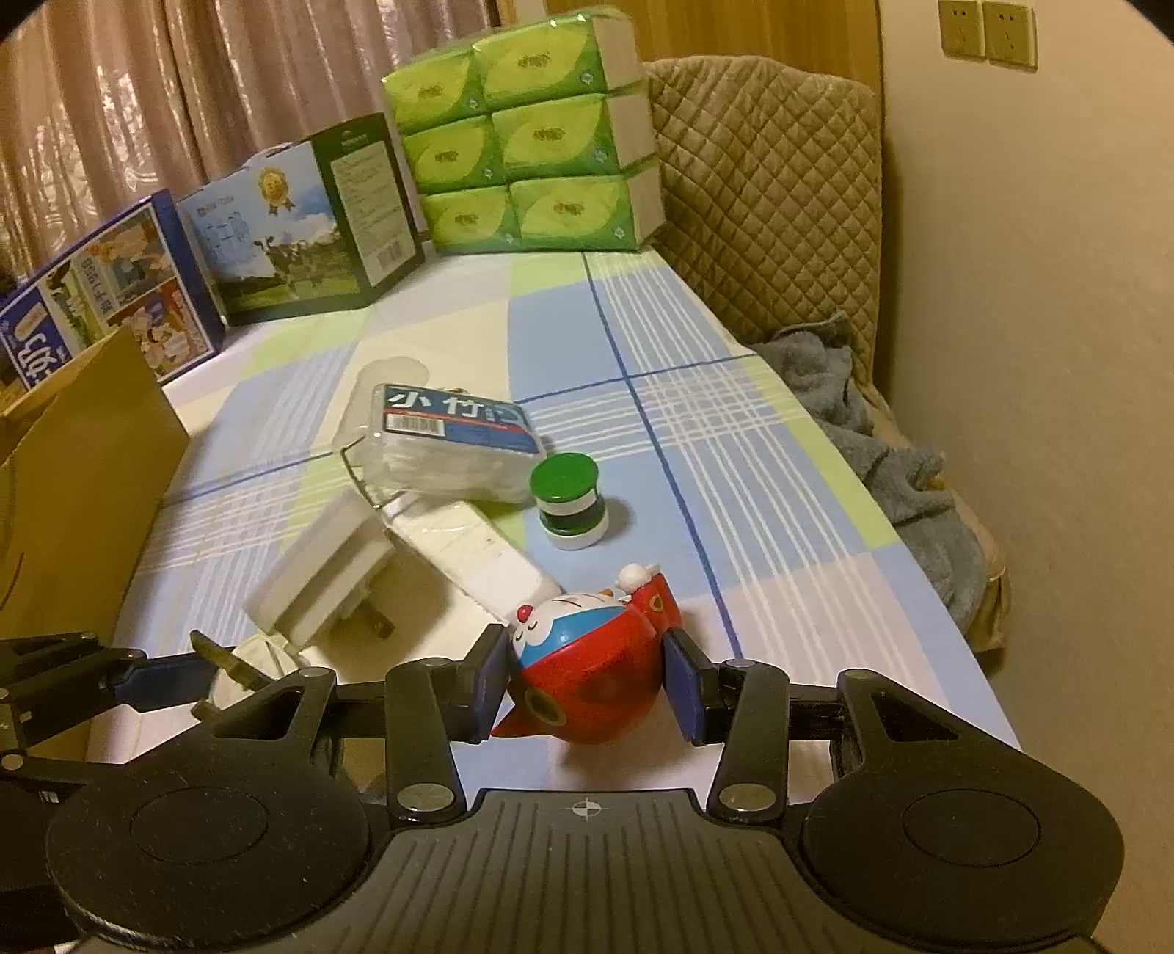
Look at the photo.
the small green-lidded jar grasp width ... 1 in.
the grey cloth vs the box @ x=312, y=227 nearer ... The box.
